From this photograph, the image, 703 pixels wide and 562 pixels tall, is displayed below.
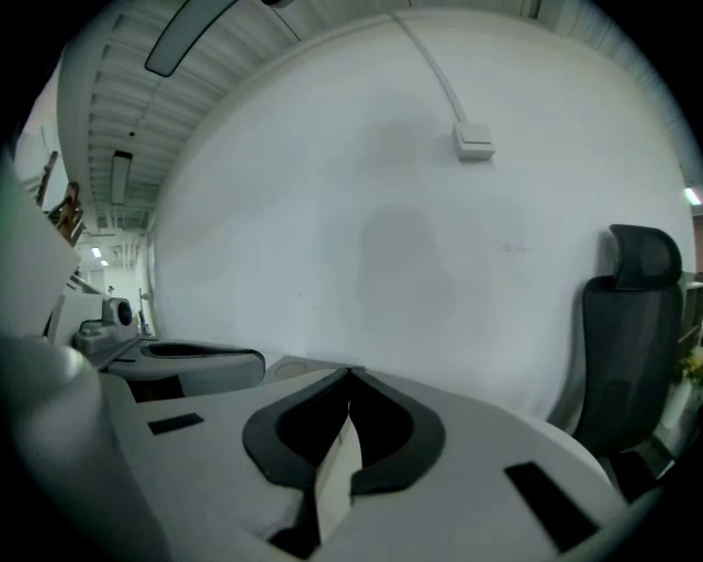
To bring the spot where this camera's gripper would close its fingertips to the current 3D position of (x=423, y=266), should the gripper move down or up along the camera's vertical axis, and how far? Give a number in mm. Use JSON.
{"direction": "up", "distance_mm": 90}

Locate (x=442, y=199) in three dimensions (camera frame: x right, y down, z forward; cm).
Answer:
(22.4, -20.1, 35.1)

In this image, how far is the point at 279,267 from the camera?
54.1 centimetres

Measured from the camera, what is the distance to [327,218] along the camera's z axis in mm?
463

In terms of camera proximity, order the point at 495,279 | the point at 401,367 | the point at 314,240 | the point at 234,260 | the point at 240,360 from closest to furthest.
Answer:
1. the point at 240,360
2. the point at 495,279
3. the point at 401,367
4. the point at 314,240
5. the point at 234,260

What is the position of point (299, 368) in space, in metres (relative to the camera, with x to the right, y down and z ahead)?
(-0.133, 0.226, 0.393)

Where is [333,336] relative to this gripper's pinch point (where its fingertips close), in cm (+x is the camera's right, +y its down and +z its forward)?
(-4.5, 11.2, 37.6)

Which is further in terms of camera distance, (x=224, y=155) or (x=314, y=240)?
(x=224, y=155)

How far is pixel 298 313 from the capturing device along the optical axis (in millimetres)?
524

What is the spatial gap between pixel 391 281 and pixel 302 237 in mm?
302

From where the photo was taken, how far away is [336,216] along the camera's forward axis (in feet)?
1.49

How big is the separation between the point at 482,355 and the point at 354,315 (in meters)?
0.36

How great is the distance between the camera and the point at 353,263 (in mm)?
446

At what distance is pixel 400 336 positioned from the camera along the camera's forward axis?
0.41 metres

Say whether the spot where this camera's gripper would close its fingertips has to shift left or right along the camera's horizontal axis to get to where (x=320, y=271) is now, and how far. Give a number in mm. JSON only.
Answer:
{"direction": "left", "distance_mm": 83}

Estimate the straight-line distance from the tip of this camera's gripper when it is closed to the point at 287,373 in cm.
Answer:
34.1

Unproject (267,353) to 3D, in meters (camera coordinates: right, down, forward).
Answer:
(-0.330, 0.288, 0.589)

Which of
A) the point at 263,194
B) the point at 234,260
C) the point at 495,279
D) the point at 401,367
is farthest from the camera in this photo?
the point at 234,260

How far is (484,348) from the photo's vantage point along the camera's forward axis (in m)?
0.34

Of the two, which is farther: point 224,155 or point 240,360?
point 224,155

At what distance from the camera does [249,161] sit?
0.58 m

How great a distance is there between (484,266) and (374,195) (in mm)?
329

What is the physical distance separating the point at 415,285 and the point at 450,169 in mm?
312

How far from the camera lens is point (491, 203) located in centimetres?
30.7

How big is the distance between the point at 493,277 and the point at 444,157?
325mm

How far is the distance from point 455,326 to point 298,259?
0.48 metres

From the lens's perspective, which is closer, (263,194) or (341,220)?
(341,220)
